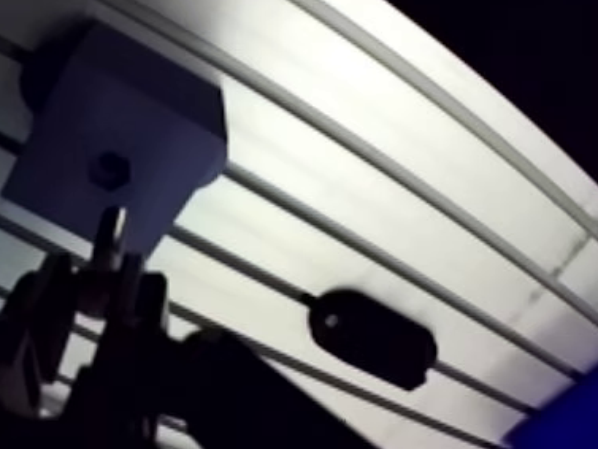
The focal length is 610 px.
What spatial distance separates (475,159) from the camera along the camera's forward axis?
13.88 inches

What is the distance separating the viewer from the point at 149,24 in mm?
293

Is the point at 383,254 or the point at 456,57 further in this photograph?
the point at 383,254

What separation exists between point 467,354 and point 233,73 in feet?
0.88

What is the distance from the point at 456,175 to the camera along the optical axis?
35.6 centimetres

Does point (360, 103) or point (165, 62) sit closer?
point (165, 62)

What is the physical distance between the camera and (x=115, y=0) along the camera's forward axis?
0.928ft

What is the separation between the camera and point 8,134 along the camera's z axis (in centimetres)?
30.2

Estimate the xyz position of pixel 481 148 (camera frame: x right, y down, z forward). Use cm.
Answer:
(10.9, -4.4, 34.9)

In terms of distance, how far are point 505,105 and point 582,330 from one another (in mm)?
218

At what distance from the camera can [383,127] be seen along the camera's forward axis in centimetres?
33.4

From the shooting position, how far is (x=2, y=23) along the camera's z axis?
271 millimetres

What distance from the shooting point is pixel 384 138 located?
33.8 cm

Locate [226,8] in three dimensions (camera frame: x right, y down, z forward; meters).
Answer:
(-0.034, -0.107, 0.288)

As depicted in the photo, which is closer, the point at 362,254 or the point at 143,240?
the point at 143,240

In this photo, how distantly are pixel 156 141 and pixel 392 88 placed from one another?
0.14m

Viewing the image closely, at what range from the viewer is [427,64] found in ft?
1.05

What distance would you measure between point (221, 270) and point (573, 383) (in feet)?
1.08

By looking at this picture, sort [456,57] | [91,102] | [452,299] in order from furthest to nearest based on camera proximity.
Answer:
[452,299] → [456,57] → [91,102]

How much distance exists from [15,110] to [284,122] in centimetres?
14.6

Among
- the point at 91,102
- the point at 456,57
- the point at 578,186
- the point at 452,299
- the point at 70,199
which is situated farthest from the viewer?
the point at 452,299

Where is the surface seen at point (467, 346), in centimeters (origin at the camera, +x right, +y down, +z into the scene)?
(12.6, 8.9, 43.3)

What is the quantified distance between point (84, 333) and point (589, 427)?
0.41m
